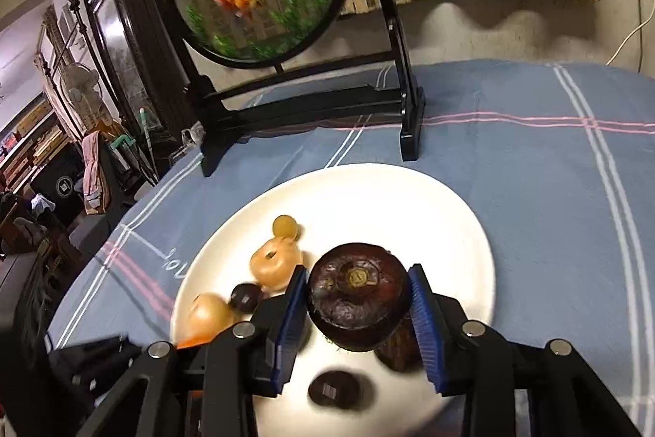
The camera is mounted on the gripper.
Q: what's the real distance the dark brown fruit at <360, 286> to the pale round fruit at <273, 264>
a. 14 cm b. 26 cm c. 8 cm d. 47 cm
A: a
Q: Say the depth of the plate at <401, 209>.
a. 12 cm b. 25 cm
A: b
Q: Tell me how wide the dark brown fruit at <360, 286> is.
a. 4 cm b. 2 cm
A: a
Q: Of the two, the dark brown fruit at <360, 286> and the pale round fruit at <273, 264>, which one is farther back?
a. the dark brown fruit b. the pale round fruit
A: b
